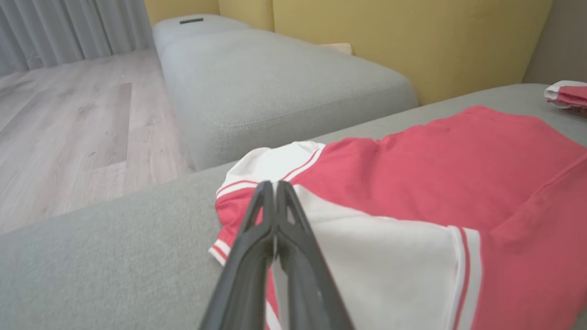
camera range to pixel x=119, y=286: 7.9 inches
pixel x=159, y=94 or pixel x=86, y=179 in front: pixel x=86, y=179
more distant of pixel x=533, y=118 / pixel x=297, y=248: pixel x=533, y=118
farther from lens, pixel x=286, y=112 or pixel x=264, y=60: pixel x=264, y=60
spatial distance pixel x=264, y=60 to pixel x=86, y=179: 31.8 inches
